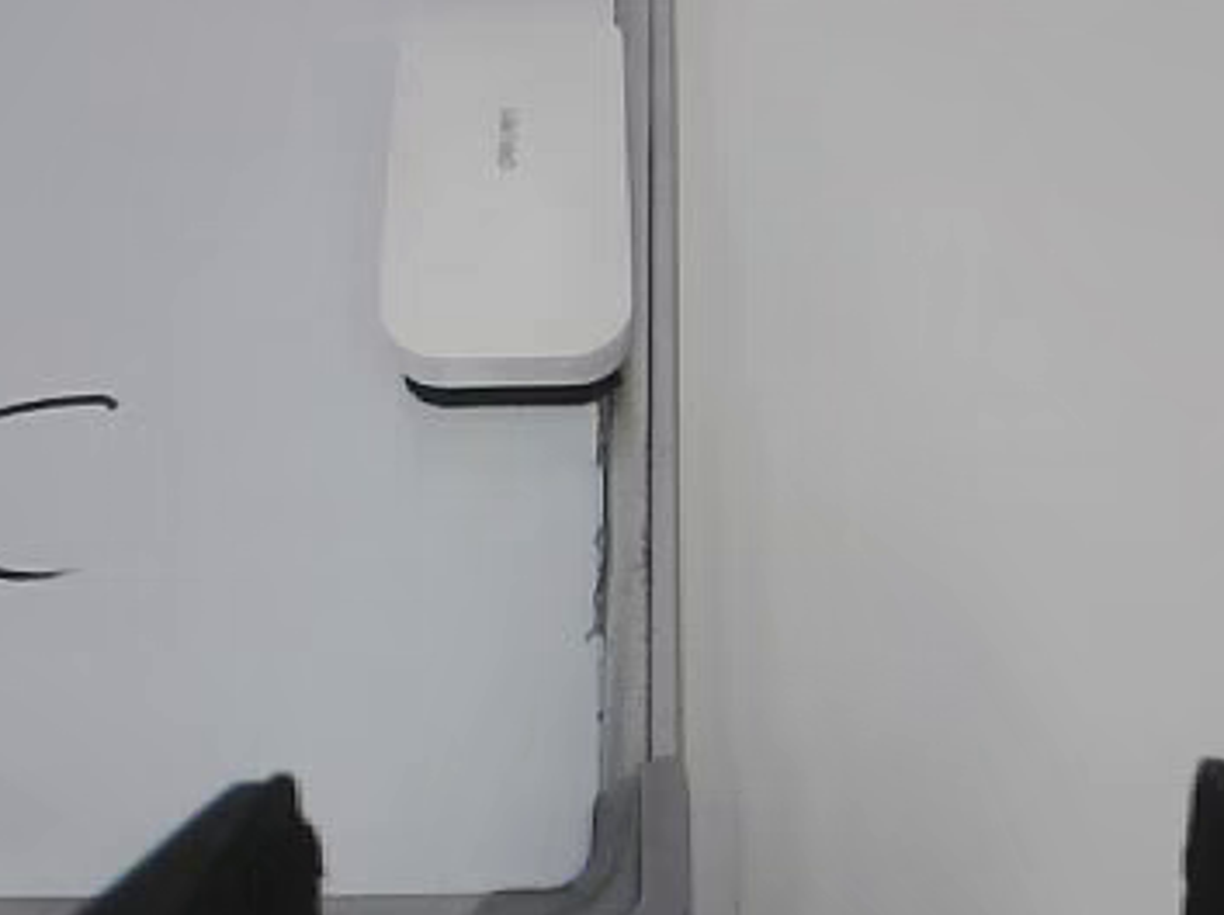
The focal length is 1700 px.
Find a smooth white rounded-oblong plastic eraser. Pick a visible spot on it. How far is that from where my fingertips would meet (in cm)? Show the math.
Where the fingertips would meet: pixel (747, 888), depth ≈ 12.1 cm
Smooth white rounded-oblong plastic eraser: pixel (504, 265), depth ≈ 42.2 cm
Ahead = object depth - fingertip depth = 42.2 - 12.1 = 30.1 cm
Right of the fingertips ≈ -6.3 cm
Down from the fingertips ≈ -9.2 cm
Distance = √(ahead² + right² + down²) = √(30.1² + (-6.3)² + (-9.2)²) = 32.1 cm
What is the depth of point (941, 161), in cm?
49.8
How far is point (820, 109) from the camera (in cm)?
51.0
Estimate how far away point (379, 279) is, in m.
0.449
